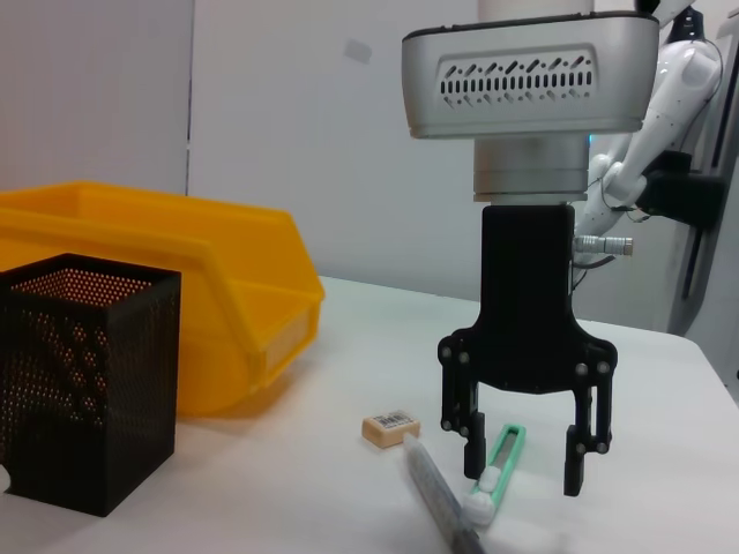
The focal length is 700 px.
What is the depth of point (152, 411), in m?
0.380
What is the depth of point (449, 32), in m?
0.267
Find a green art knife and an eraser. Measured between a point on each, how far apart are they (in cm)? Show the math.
Green art knife: at (499, 461), depth ≈ 43.4 cm
Eraser: at (392, 431), depth ≈ 44.6 cm
Difference in the image plane ≈ 6.7 cm
Depth difference = 44.6 - 43.4 = 1.2 cm
Straight-line distance = √(difference in the image plane² + depth difference²) = √(6.7² + 1.2²) = 6.8 cm
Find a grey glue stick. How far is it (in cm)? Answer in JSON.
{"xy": [438, 495], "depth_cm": 37.9}
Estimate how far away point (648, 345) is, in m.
0.710
